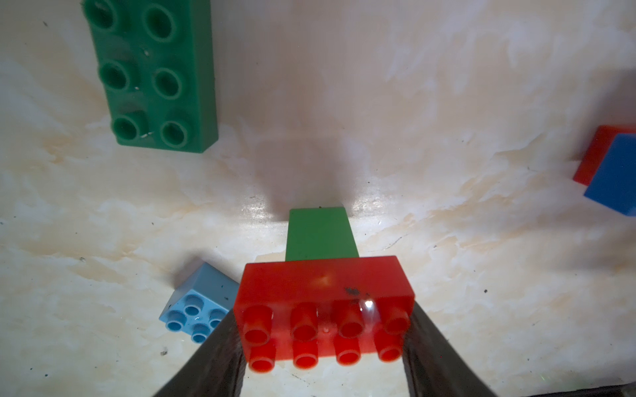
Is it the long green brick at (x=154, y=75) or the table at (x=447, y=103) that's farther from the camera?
I think the table.
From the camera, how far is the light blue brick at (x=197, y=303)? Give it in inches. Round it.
Approximately 5 in.
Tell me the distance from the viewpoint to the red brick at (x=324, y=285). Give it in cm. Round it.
Close to 7 cm.
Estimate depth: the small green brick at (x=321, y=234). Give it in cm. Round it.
I'd say 11 cm.
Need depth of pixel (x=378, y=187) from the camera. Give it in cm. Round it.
Looks like 13 cm.
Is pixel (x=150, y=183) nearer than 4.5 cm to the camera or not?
no
